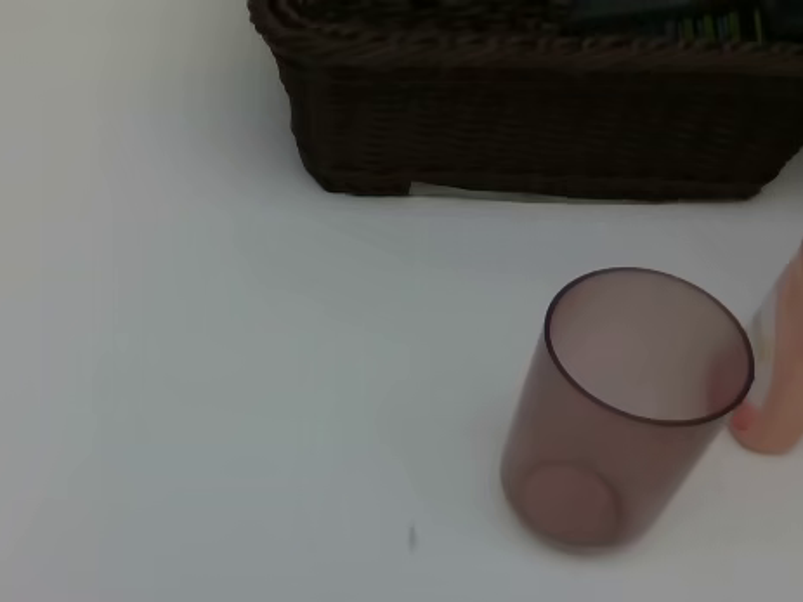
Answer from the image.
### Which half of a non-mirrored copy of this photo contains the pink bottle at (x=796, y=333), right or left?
Right.

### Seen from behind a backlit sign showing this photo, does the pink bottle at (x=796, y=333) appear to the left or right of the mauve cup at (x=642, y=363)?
Left.

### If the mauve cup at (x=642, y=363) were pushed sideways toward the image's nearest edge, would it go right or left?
Right.

